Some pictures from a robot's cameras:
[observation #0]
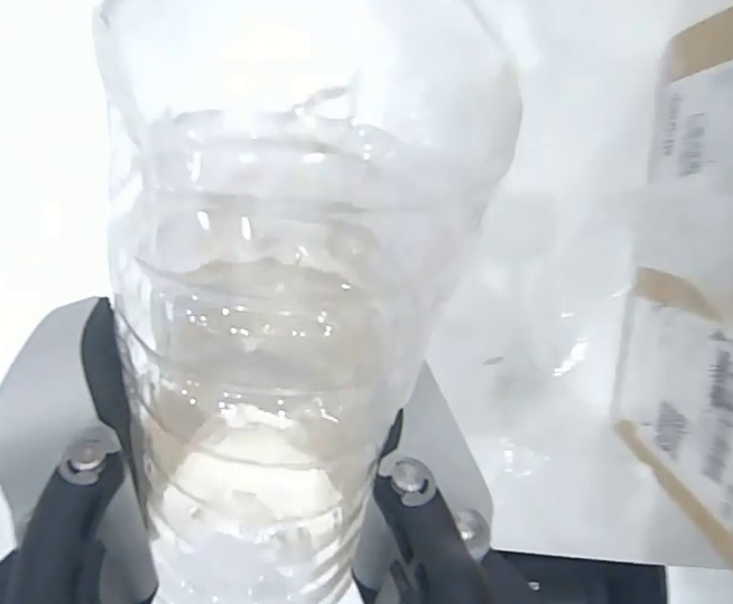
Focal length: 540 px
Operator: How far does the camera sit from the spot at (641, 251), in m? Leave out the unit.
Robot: 0.354
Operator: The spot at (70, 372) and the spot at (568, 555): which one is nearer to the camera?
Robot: spot at (70, 372)
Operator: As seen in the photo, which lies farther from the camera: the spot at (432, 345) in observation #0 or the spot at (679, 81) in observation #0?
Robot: spot at (432, 345) in observation #0
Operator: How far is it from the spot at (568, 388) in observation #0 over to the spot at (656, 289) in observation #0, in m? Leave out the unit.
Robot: 0.083
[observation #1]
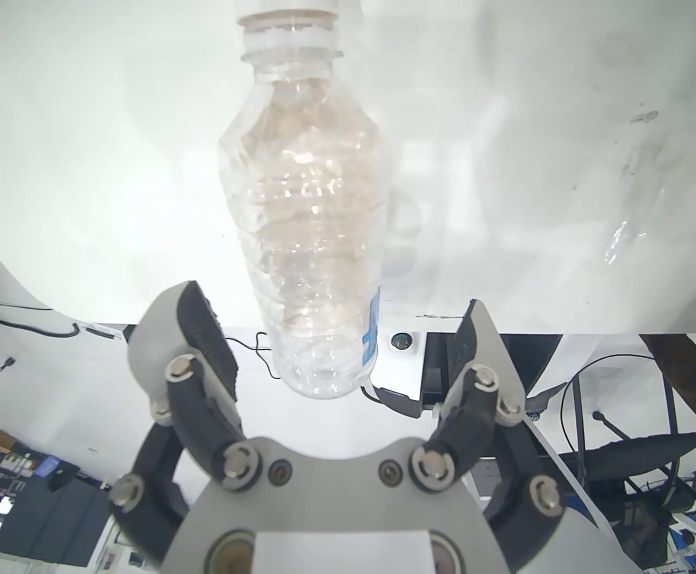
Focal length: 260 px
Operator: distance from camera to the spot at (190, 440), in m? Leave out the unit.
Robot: 0.066
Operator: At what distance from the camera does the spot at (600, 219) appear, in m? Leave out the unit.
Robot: 0.132
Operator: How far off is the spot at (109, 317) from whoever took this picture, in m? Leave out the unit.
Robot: 0.231
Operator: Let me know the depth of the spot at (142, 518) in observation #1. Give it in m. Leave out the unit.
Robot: 0.058
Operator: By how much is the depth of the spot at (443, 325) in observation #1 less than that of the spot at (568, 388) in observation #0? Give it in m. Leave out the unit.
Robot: 0.179
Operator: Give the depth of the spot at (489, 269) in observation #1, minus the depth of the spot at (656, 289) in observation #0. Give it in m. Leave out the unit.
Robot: -0.172
